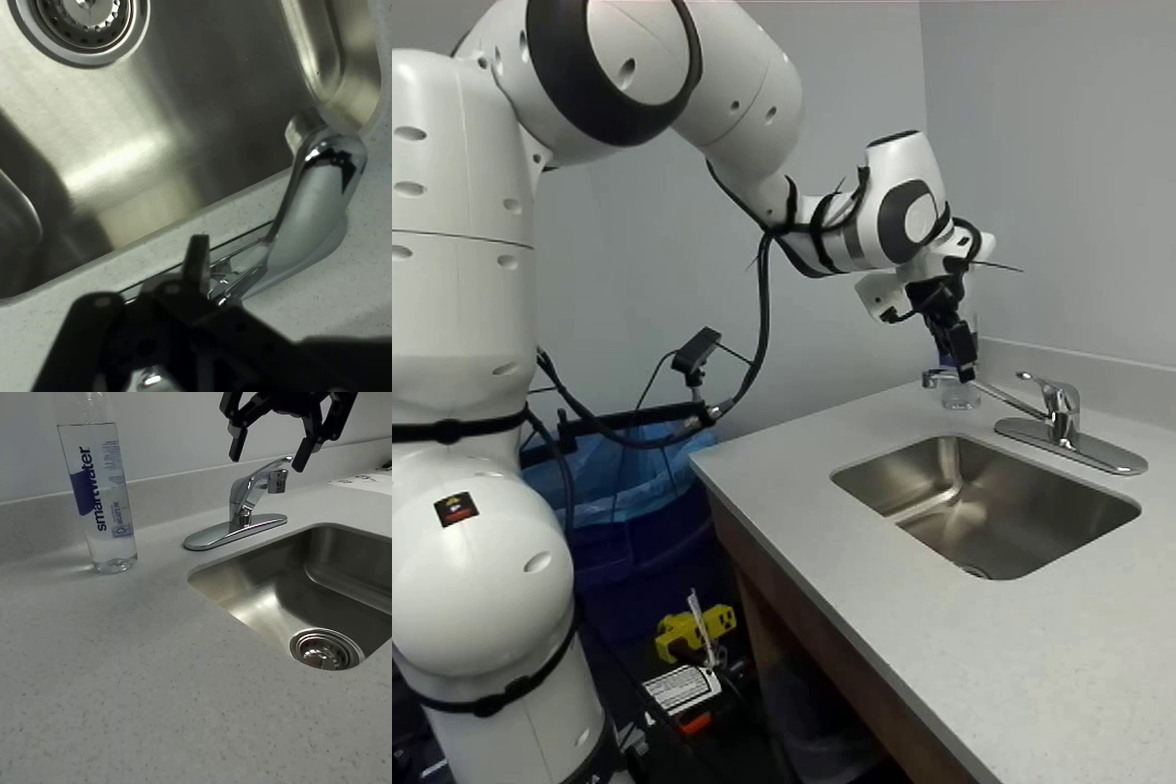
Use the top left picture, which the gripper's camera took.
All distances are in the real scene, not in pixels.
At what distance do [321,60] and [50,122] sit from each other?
0.285m

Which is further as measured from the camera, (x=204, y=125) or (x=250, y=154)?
(x=204, y=125)

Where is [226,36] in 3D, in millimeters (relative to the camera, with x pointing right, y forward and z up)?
(31, 405, 162)

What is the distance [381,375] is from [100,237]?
0.355 metres

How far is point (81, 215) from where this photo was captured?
471 millimetres

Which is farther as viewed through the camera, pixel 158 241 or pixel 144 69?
pixel 144 69

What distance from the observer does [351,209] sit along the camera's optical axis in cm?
34.5

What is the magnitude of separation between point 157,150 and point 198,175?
57 millimetres

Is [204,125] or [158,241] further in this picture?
[204,125]

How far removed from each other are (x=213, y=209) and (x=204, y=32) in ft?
0.622

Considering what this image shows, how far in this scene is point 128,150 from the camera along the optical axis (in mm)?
456

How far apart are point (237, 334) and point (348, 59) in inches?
13.76

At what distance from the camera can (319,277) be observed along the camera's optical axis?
0.386m

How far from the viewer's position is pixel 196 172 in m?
0.442

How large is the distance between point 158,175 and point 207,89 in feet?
0.360

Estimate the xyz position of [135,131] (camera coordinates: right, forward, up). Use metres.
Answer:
(-0.065, 0.447, 0.071)

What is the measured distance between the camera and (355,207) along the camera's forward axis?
1.127 feet

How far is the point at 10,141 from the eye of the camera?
0.435 meters

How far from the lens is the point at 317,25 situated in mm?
374

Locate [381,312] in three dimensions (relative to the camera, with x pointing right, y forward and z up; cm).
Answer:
(20.7, 42.7, -13.0)

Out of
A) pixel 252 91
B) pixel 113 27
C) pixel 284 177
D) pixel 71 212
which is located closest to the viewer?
pixel 284 177

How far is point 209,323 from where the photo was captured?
9.3 cm

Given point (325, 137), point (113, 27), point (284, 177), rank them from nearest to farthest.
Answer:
point (325, 137) < point (284, 177) < point (113, 27)
